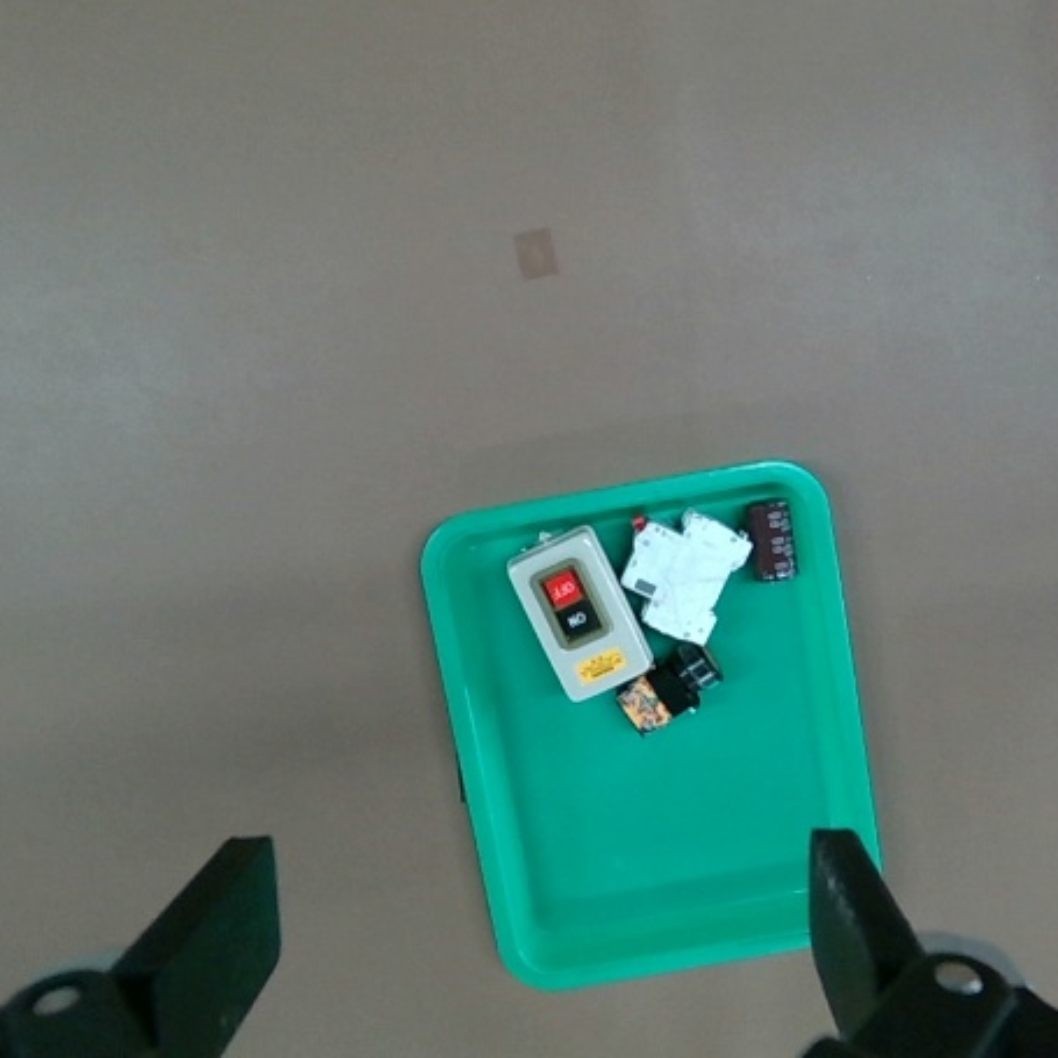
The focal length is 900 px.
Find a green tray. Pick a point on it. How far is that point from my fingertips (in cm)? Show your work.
Where the fingertips would meet: at (548, 850), depth ≈ 16.4 cm
Green tray: at (635, 854), depth ≈ 62.8 cm
Forward = object depth - fingertip depth = 62.8 - 16.4 = 46.4 cm
Right of the fingertips ≈ 3.2 cm
Down from the fingertips ≈ 17.8 cm
Straight-line distance = √(forward² + right² + down²) = √(46.4² + 3.2² + 17.8²) = 49.8 cm
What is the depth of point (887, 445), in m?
0.598
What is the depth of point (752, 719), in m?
0.616
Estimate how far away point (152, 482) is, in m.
0.597
